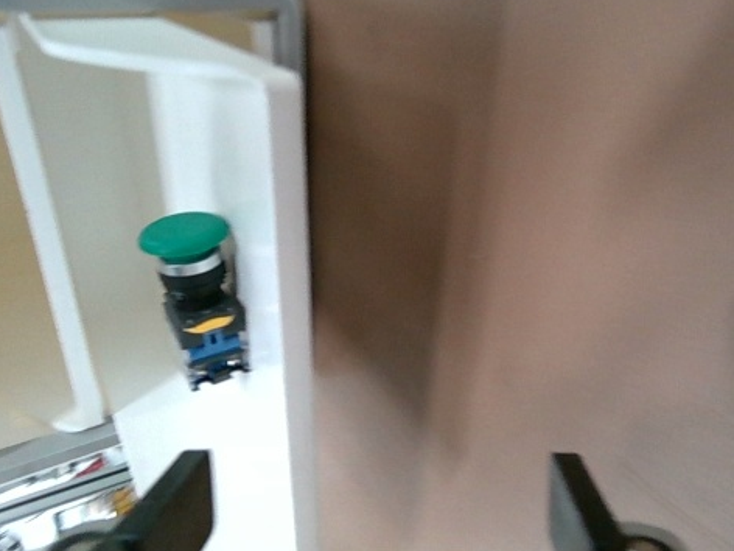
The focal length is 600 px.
the button z-depth (cm): 30.3
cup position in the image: Not in view.
lens-to-point at (x=510, y=417) distance (cm): 25.9
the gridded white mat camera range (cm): No gridded white mat in this image.
est. distance the point at (x=235, y=288) to the point at (x=417, y=143) (cm): 12.5
